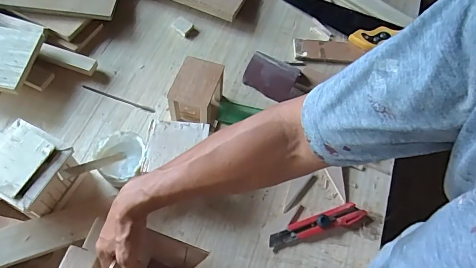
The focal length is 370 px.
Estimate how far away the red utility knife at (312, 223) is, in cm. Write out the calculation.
Edge pixels: (268, 245), (365, 210)
True span across the view ≈ 16.9 cm
Apparent span = √((365 − 268)² + (245 − 210)²) = 103 px
Depth = focal length × true span / apparent span = 370 × 16.9 / 103 = 60.7 cm
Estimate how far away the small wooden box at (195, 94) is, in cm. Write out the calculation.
Edge pixels: (193, 56), (193, 122)
True span across the view ≈ 12.0 cm
Apparent span = 122 − 56 = 66 px
Depth = focal length × true span / apparent span = 370 × 12.0 / 66 = 67.3 cm
